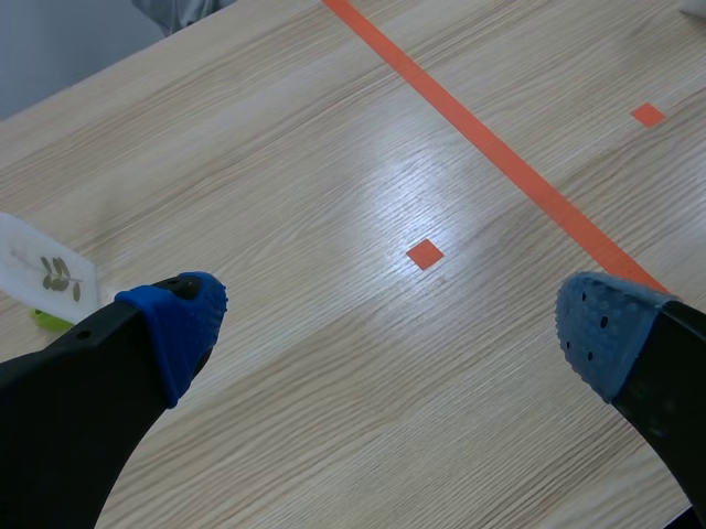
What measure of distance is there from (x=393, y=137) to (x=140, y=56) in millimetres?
306

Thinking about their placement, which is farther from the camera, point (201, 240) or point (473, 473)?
point (201, 240)

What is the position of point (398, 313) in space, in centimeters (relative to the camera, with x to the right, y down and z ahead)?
(2.9, 2.9, 30.6)

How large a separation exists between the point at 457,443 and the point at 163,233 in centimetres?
28.3

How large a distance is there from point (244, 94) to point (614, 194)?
13.18 inches

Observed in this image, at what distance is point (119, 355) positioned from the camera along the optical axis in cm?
7.8

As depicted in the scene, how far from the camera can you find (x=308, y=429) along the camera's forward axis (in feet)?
0.93

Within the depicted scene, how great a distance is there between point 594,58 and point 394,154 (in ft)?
0.63

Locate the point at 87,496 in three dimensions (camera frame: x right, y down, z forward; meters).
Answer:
(-0.046, 0.038, 0.073)

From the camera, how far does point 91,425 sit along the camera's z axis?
0.07 m

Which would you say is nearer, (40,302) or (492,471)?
(492,471)

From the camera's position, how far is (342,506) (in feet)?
0.86

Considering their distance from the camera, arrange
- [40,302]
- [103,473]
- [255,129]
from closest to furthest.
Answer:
[103,473] < [40,302] < [255,129]

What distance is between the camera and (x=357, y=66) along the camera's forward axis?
0.41 metres

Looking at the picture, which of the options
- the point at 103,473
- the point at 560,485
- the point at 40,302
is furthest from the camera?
the point at 40,302

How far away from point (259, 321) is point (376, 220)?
0.384 feet

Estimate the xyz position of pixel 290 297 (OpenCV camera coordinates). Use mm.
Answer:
(-50, 18, 324)

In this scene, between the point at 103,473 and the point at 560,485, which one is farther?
the point at 560,485

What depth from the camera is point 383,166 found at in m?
0.36

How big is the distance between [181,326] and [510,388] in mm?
234

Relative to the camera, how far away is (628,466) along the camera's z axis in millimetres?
247

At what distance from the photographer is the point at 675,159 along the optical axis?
318 mm

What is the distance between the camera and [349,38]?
16.72 inches
